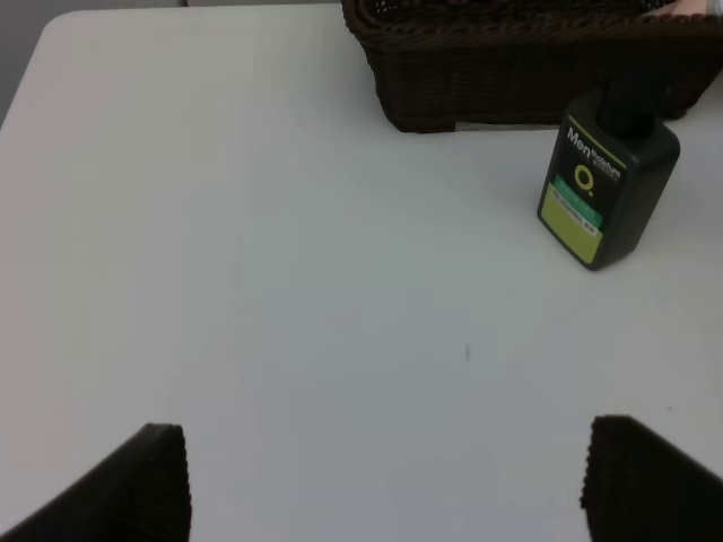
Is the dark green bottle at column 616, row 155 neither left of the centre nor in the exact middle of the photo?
Yes.
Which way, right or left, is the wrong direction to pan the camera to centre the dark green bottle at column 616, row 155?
Left.
